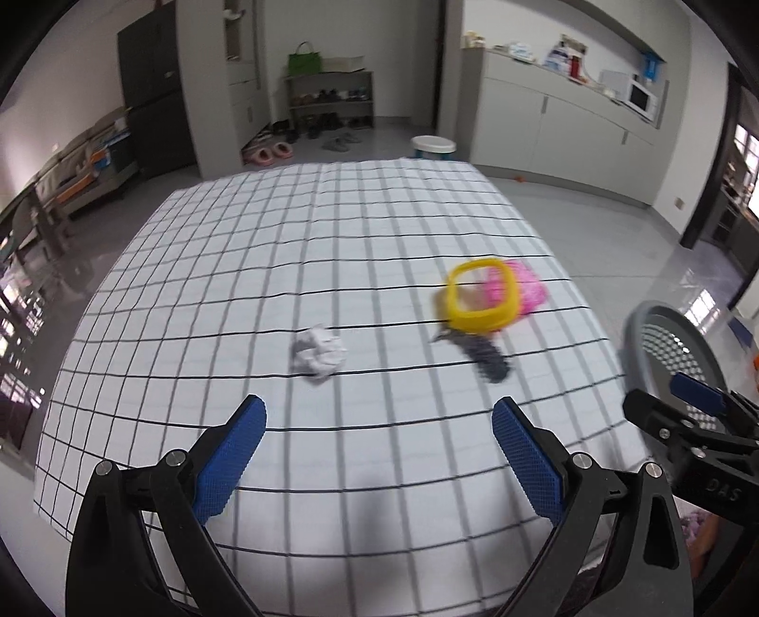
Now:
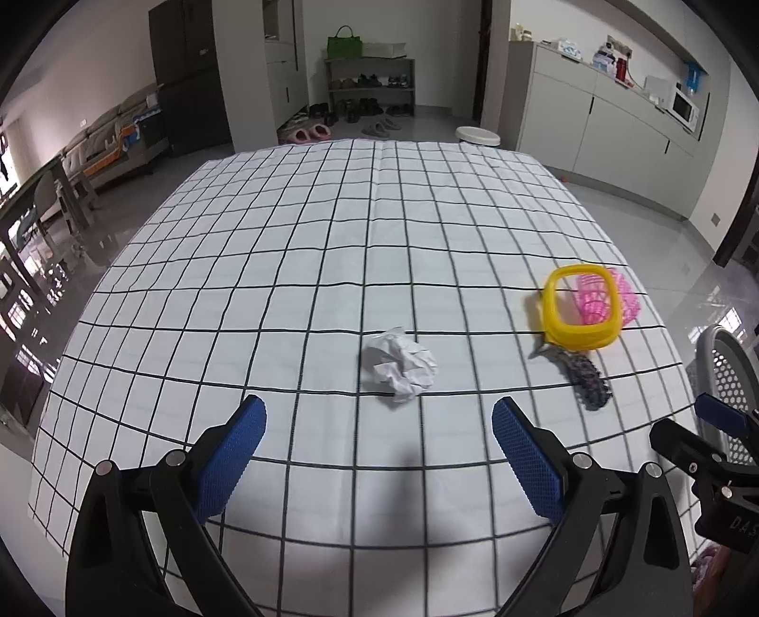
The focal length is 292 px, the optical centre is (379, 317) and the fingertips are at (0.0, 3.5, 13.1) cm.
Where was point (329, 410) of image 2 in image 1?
[269, 388]
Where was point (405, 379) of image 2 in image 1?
[319, 360]
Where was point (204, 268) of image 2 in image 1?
[176, 289]
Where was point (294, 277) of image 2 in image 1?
[246, 292]
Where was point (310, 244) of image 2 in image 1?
[258, 264]
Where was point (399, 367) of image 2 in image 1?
[314, 352]
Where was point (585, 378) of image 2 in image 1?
[483, 355]
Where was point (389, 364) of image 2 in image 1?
[308, 350]
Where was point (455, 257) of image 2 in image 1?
[376, 265]
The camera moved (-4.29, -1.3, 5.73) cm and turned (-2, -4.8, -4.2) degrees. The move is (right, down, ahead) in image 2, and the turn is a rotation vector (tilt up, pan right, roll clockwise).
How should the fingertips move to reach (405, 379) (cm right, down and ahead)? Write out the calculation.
In image 1: (319, 360)
Lens distortion: small
Without the rotation = (319, 360) rotated by (2, 4.8, 4.2) degrees = (342, 346)
Disparity in x = 342 - 405 = -63 px
Pixels from centre = 342 - 379 = -37 px
Depth = (focal length * move right - pixels from centre * move ahead) / disparity = (292 * (-4.29) - (-37) * 5.73) / (-63) = (-1252.68 - (-212.01)) / (-63) = -1040.67 / (-63) = 16.5 cm
Right of the camera = (x - centre x) * depth / focal length = (405 - 379) * 16.5 / 292 = 1.5 cm
Down from the camera = (y - centre y) * depth / focal length = (379 - 317) * 16.5 / 292 = 3.5 cm
From the fingertips = (right, down, depth) - fingertips = (1.5, 3.5, 16.5) - (0.0, 3.5, 13.1) = (1.5, 0.0, 3.4) cm
Would the fingertips close on that exact spot? no
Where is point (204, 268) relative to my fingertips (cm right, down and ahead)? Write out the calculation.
In image 1: (176, 289)
Lens distortion: too large to triangulate
Depth by eye ≈ 25.4 cm
Right of the camera ≈ -17.7 cm
Down from the camera ≈ -5.0 cm
From the fingertips = (right, down, depth) - fingertips = (-17.7, -5.0, 25.4) - (0.0, 3.5, 13.1) = (-17.7, -8.5, 12.3) cm
Would the fingertips close on that exact spot? no
